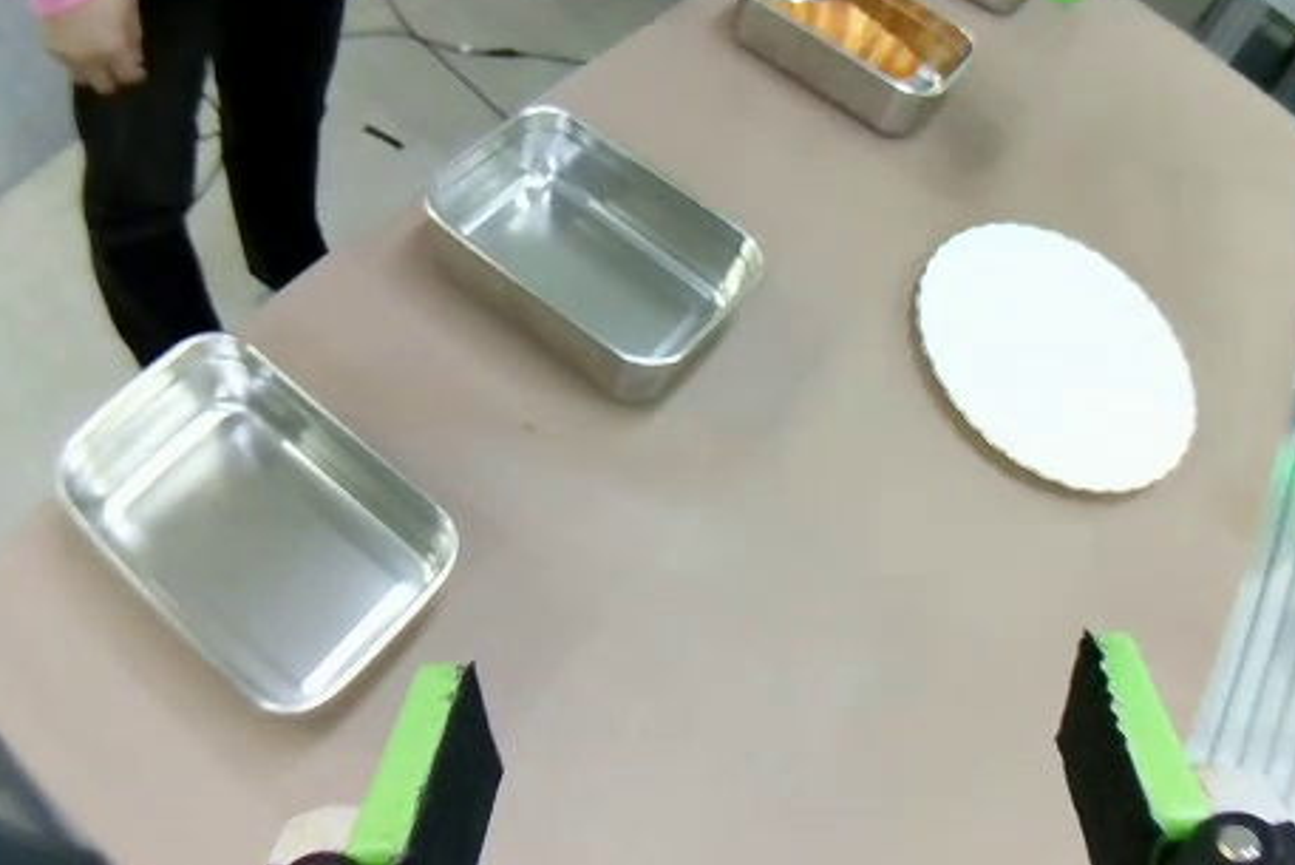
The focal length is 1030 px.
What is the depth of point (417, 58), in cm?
191.7
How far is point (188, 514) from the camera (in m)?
0.483
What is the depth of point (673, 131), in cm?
73.0
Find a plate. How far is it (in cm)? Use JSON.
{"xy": [1055, 353], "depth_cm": 70.0}
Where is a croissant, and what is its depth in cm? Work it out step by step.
Pixel: (823, 21)
Opposite edges: (806, 0), (919, 70)
Size in the image = sqrt((919 - 806)^2 + (70 - 0)^2) = 133 px
Actual size: about 11.5 cm
Depth = focal length * actual size / size in the image = 1030 * 11.5 / 133 = 89.1 cm
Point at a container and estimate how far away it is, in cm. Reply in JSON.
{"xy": [602, 259], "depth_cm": 64.2}
